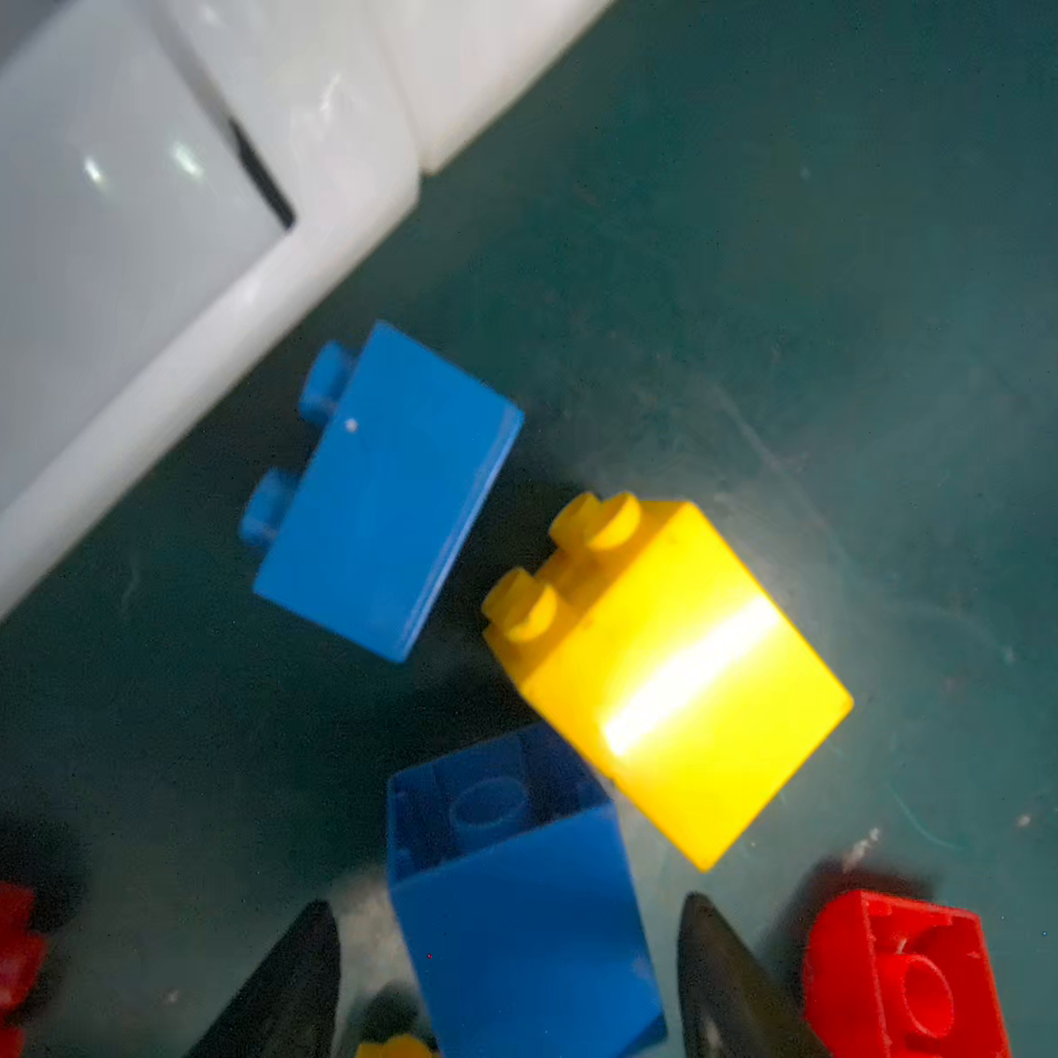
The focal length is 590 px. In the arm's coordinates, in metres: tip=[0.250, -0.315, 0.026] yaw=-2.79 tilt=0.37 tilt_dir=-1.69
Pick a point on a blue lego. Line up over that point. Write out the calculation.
Blue lego: pixel (584, 982)
Going straight down, the gripper lands at: (500, 915)
Gap right in the picture: about 0.010 m
Gap up in the picture: about -0.002 m
Picture right, in the arm's axes = (cos(yaw), sin(yaw)) = (cos(-2.79), sin(-2.79)) = (-0.939, -0.344)
Picture up, in the arm's axes = (-sin(yaw), cos(yaw)) = (0.344, -0.939)
Move = gap right * picture right + gap up * picture up = 0.010 * (-0.939, -0.344) + (-0.002) * (0.344, -0.939) = (-0.010, -0.002) m
New position = tip + move = (0.250, -0.315) + (-0.010, -0.002) = (0.240, -0.317) m
Length of the move = sqrt((-0.010)^2 + (-0.002)^2) = 0.010 m
Lined up before the move (within 0.02 m)? 0.010 < 0.02, so yes
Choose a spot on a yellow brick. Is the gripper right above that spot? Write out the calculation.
Yellow brick: pixel (643, 641)
Going straight down, the gripper lands at: (500, 915)
Gap right in the picture: about 0.018 m
Gap up in the picture: about 0.042 m
Picture right, in the arm's axes = (cos(yaw), sin(yaw)) = (cos(-2.79), sin(-2.79)) = (-0.939, -0.344)
Picture up, in the arm's axes = (-sin(yaw), cos(yaw)) = (0.344, -0.939)
Move = gap right * picture right + gap up * picture up = 0.018 * (-0.939, -0.344) + 0.042 * (0.344, -0.939) = (-0.002, -0.046) m
New position = tip + move = (0.250, -0.315) + (-0.002, -0.046) = (0.248, -0.361) m
Length of the move = sqrt((-0.002)^2 + (-0.046)^2) = 0.046 m
Lined up (within 0.02 m)? 0.046 >= 0.02, so no
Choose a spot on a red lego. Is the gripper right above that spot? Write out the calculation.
Red lego: pixel (901, 997)
Going straight down, the gripper lands at: (500, 915)
Gap right in the picture: about 0.083 m
Gap up in the picture: about -0.033 m
Picture right, in the arm's axes = (cos(yaw), sin(yaw)) = (cos(-2.79), sin(-2.79)) = (-0.939, -0.344)
Picture up, in the arm's axes = (-sin(yaw), cos(yaw)) = (0.344, -0.939)
Move = gap right * picture right + gap up * picture up = 0.083 * (-0.939, -0.344) + (-0.033) * (0.344, -0.939) = (-0.089, 0.002) m
New position = tip + move = (0.250, -0.315) + (-0.089, 0.002) = (0.161, -0.313) m
Length of the move = sqrt((-0.089)^2 + 0.002^2) = 0.089 m
Lined up (within 0.02 m)? 0.089 >= 0.02, so no
